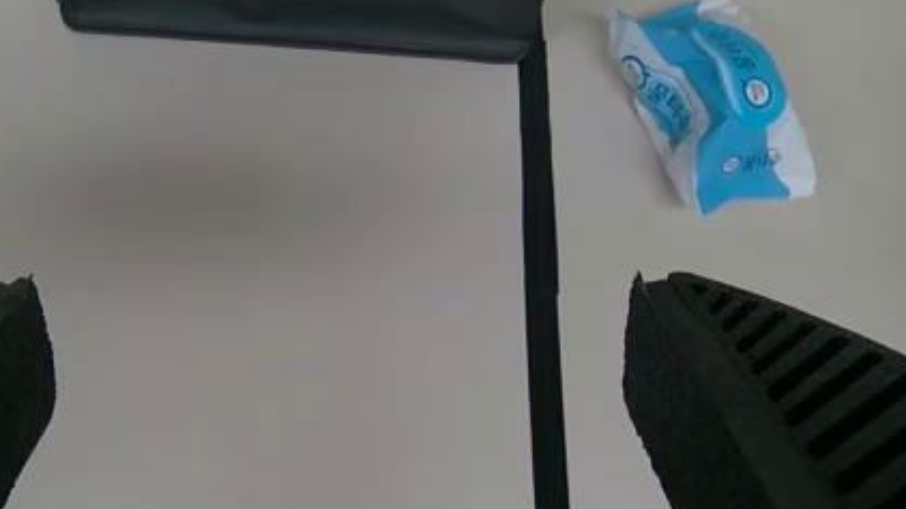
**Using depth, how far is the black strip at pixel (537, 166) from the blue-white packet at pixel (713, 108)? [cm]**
10.4 cm

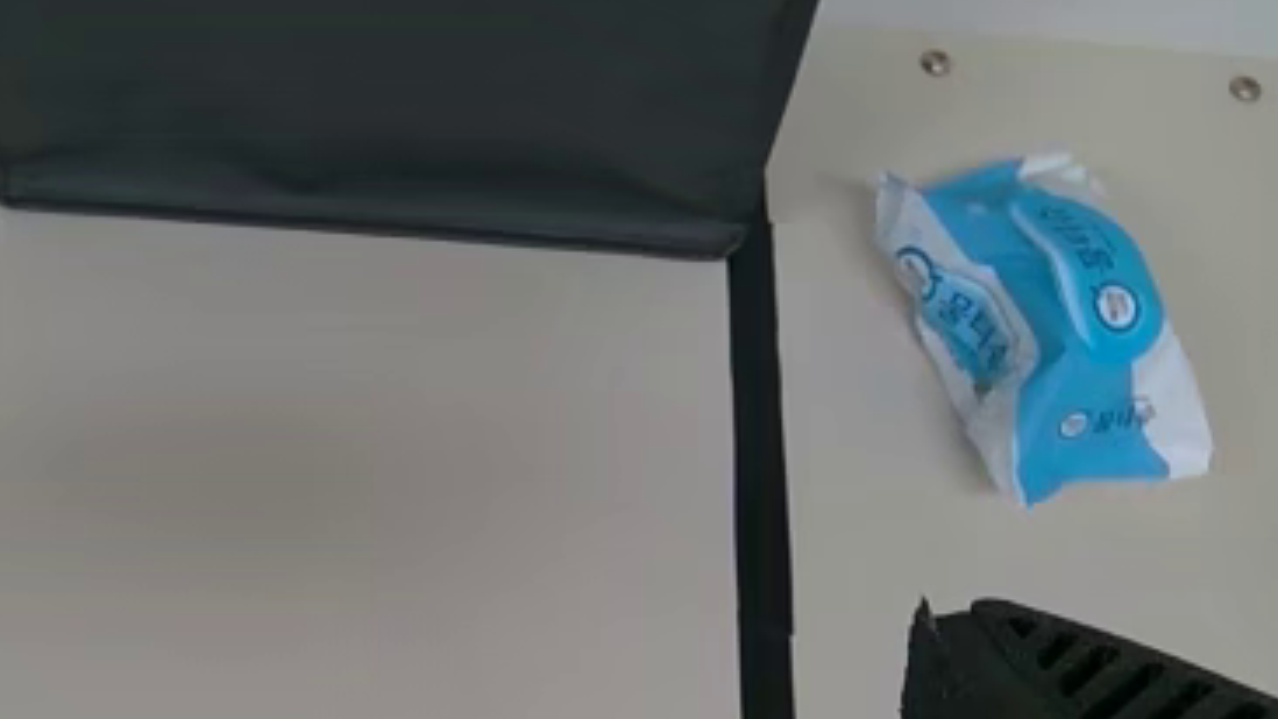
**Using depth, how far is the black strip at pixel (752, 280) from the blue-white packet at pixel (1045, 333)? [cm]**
11.7 cm

